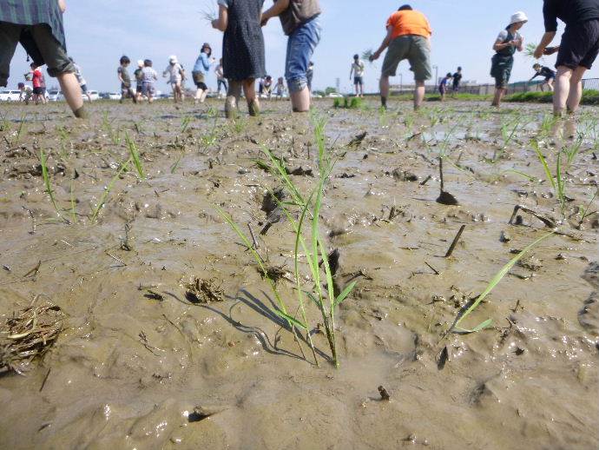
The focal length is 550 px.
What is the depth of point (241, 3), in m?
4.638
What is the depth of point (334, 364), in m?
1.547
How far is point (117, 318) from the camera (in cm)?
163.9
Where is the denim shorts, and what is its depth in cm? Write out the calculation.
Position in the image: (301, 54)
Opposite edges: (291, 91), (314, 17)
Size in the image = √((314 - 291)² + (91 - 17)²) = 77 px
Actual size ≈ 66.9 cm
Depth = focal length × actual size / size in the image = 550 × 66.9 / 77 = 477.9 cm
